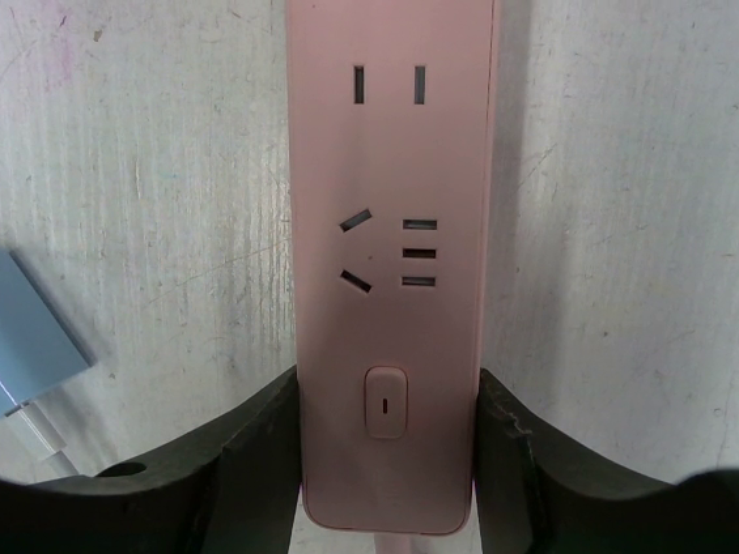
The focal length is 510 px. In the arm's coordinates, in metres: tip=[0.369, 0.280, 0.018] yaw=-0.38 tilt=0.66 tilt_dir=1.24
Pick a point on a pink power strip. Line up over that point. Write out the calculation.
Pink power strip: pixel (393, 75)
Where the gripper would land: (390, 378)
Gap right in the picture ≈ 0.003 m
Gap up in the picture ≈ 0.076 m
Picture right, in the arm's axes = (cos(yaw), sin(yaw)) = (cos(-0.38), sin(-0.38)) = (0.929, -0.371)
Picture up, in the arm's axes = (-sin(yaw), cos(yaw)) = (0.371, 0.929)
Move = gap right × picture right + gap up × picture up = 0.003 × (0.929, -0.371) + 0.076 × (0.371, 0.929) = (0.031, 0.069) m
New position = tip + move = (0.369, 0.280) + (0.031, 0.069) = (0.400, 0.349) m
Length of the move = √(0.031² + 0.069²) = 0.076 m
Lined up to begin with (within 0.02 m)? 0.076 ≥ 0.02, so no
